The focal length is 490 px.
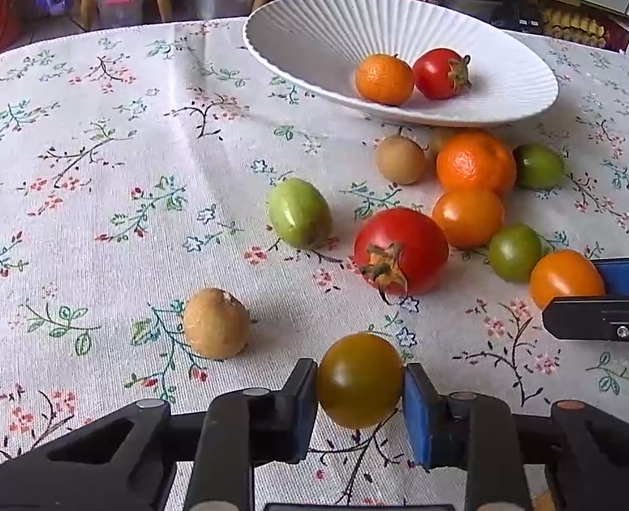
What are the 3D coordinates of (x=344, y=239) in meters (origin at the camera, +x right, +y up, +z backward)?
(0.014, 0.007, -0.225)

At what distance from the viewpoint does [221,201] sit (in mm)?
231

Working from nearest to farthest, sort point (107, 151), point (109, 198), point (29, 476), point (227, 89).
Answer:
1. point (29, 476)
2. point (109, 198)
3. point (107, 151)
4. point (227, 89)

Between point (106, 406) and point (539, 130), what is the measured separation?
32.4 centimetres

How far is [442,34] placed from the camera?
34.5 centimetres

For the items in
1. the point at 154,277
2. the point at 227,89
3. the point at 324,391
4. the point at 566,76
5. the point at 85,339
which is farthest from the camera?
the point at 566,76

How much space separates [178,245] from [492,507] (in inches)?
7.03

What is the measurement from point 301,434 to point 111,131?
0.732ft

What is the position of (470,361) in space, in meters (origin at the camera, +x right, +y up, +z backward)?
(0.063, -0.043, -0.186)

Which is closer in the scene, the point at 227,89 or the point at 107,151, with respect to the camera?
the point at 107,151

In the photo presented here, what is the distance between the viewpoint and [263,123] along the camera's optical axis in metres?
0.270

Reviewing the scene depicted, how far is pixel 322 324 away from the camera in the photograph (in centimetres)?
19.2

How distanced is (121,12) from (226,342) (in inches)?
45.31

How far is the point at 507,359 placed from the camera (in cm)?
18.8

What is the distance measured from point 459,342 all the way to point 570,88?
33.1 cm

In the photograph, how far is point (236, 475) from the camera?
0.237ft

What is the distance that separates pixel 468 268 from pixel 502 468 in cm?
15.9

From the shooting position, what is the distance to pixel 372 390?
13.9 cm

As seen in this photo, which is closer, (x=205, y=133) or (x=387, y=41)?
(x=205, y=133)

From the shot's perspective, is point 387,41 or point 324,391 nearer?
point 324,391

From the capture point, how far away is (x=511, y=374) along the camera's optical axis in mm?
183

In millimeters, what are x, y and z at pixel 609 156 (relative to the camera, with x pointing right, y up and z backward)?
(223, 77, -317)

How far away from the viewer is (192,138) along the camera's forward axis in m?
0.258
